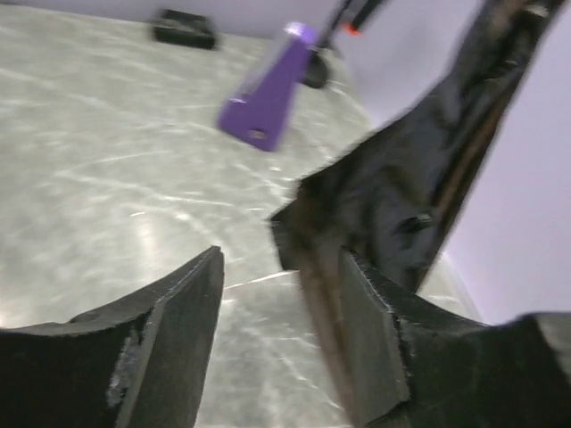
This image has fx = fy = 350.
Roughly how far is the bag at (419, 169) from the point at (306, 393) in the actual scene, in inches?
15.2 inches
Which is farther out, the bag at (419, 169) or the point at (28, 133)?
the point at (28, 133)
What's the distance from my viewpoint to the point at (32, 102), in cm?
47.9 centimeters
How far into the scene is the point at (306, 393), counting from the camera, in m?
0.449 meters
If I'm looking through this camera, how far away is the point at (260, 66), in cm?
50.8 centimeters
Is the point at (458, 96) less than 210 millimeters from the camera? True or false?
true
